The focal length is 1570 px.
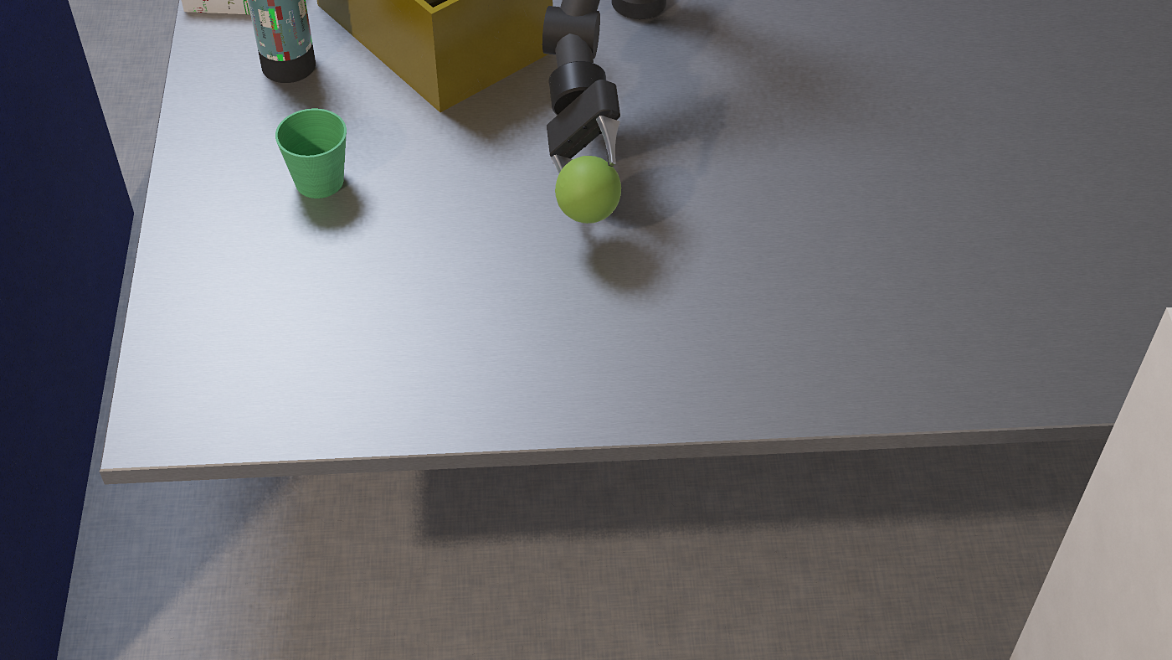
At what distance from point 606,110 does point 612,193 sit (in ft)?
0.346

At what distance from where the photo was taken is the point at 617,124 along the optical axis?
76.28 inches

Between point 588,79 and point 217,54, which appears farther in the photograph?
point 217,54

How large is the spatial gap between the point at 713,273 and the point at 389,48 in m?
0.576

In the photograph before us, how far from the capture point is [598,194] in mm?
1900

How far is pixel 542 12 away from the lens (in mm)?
2160

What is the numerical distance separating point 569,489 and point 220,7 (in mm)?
907

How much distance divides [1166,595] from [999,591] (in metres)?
1.011

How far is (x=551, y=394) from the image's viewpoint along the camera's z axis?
1837 millimetres

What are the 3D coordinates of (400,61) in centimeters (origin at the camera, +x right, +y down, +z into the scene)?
(-25.6, -37.0, 216.3)

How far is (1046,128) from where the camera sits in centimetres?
213.2

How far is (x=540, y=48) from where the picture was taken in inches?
86.82

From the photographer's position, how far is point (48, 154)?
93.15 inches

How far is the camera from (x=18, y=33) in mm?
2245

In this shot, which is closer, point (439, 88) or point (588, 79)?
point (588, 79)

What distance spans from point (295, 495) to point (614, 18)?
2.946ft

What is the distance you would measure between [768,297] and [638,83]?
0.423 m

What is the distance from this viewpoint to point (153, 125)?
3.030 m

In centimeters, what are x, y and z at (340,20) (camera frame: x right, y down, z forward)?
(-35.4, -44.5, 225.5)

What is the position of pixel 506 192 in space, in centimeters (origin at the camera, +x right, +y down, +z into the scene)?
(-10.3, -18.0, 204.9)

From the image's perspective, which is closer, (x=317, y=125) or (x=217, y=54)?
(x=317, y=125)
